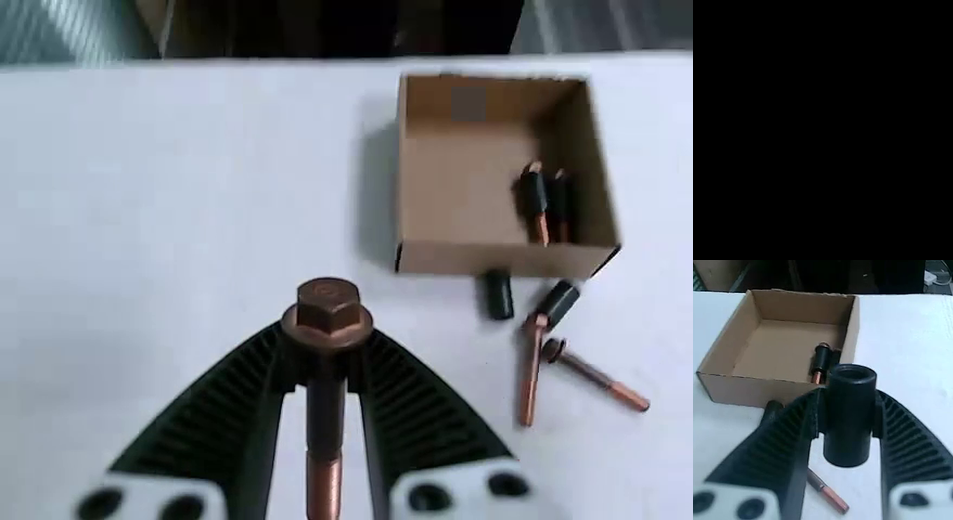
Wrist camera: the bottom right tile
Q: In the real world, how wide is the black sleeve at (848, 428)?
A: Approximately 2.1 centimetres.
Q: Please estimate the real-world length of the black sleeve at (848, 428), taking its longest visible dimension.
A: Approximately 4.5 centimetres.
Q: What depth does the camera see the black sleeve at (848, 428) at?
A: Approximately 13.3 centimetres.
